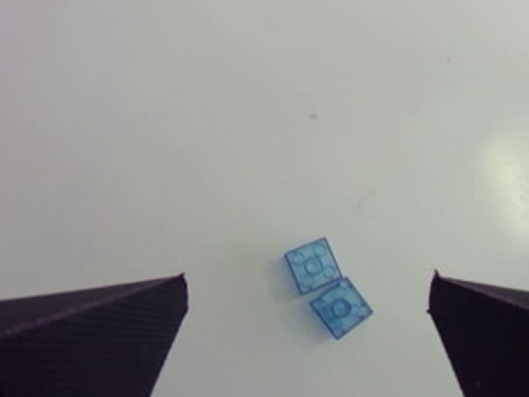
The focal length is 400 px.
Question: How much jaw opening does the small translucent blue brick at pixel [341, 308] require? Round it.
Answer: ~1 inch

